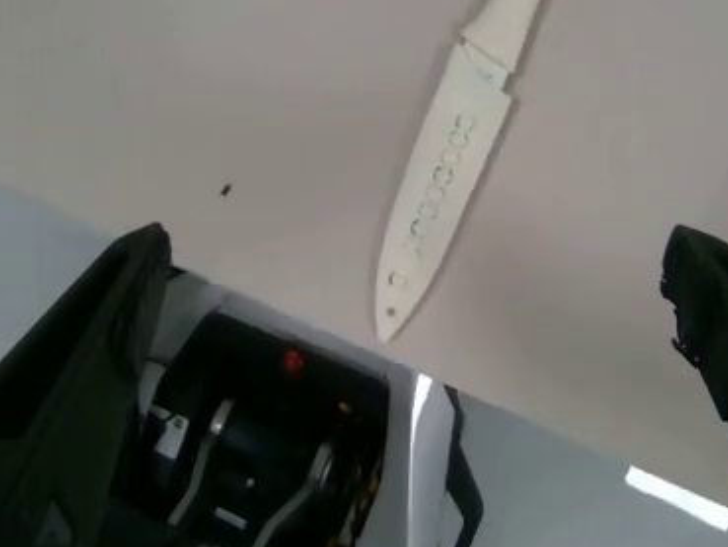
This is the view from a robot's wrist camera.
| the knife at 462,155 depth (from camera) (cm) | 23.7 |
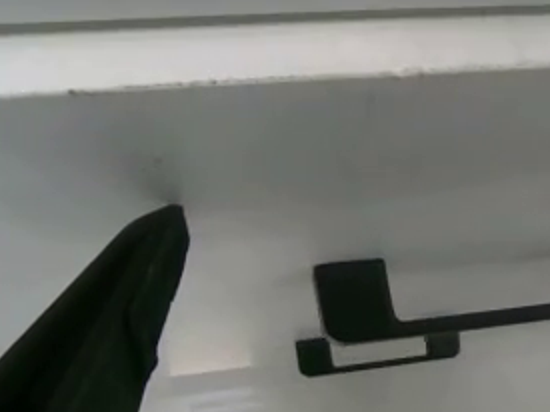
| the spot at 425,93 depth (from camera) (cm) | 11.3 |
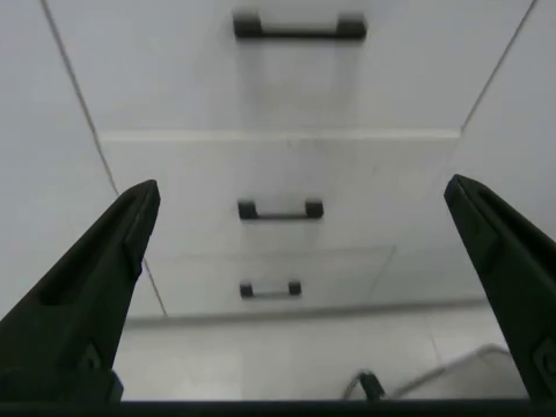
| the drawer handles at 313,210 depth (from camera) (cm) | 46.3 |
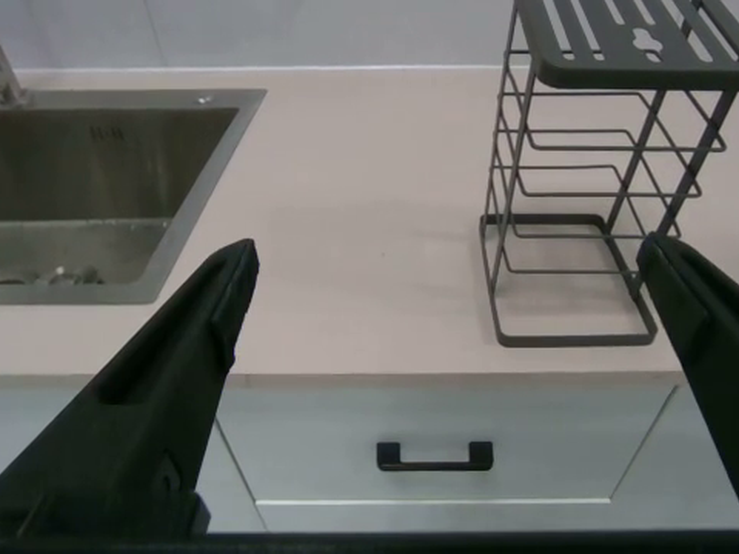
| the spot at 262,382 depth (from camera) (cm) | 36.1 |
